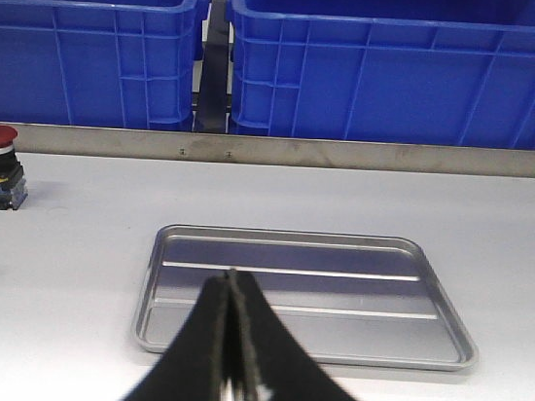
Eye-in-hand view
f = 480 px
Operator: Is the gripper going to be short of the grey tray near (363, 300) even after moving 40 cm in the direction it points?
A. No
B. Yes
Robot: A
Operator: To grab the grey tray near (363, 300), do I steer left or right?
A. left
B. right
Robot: B
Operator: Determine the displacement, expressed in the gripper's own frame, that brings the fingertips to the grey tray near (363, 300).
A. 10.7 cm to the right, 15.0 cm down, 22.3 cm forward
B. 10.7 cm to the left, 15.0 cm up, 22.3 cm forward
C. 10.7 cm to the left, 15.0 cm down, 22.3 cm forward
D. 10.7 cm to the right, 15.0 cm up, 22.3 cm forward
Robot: A
